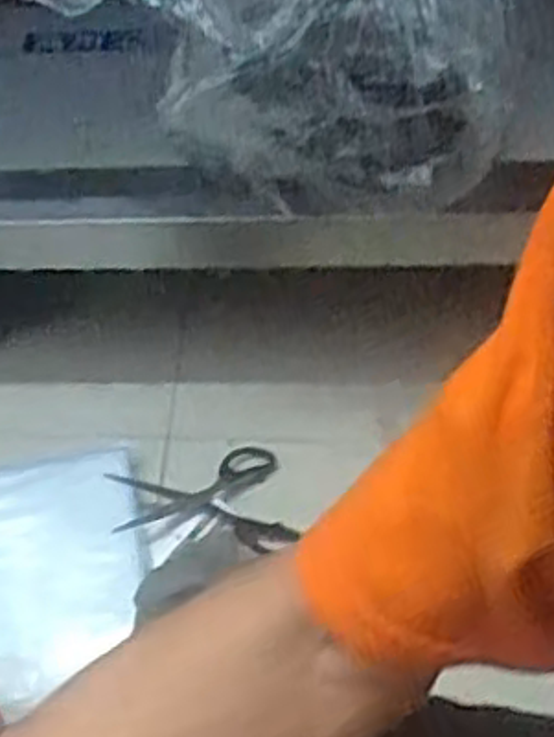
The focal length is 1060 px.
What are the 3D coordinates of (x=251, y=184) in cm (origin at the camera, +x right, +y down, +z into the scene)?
(-1.9, -13.2, 76.3)

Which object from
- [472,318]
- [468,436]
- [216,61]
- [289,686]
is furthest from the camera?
[472,318]

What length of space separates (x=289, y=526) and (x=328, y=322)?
0.580ft

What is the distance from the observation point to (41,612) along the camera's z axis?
2.287ft

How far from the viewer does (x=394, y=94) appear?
703 millimetres

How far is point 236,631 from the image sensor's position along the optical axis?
1.241 feet

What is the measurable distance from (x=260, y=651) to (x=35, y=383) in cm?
57.4

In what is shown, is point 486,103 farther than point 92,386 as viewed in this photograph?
No

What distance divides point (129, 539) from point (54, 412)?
0.19 metres

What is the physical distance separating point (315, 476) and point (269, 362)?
112 millimetres

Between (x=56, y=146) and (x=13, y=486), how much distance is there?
326 millimetres

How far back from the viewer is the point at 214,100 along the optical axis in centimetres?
68.6

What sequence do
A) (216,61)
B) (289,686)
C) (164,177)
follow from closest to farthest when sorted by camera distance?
(289,686), (216,61), (164,177)

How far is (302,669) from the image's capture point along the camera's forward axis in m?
0.38

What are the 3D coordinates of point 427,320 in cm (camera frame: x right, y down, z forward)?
(11.9, -3.8, 86.4)

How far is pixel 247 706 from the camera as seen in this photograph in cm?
37.1

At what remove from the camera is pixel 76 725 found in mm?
372

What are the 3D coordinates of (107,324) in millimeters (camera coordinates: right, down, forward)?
(-141, -37, 874)

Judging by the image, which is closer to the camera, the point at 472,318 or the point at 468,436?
the point at 468,436

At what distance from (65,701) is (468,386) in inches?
7.35

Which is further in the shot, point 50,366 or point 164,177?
point 50,366

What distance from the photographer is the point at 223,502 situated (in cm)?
80.5

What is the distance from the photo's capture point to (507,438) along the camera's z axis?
0.33 metres
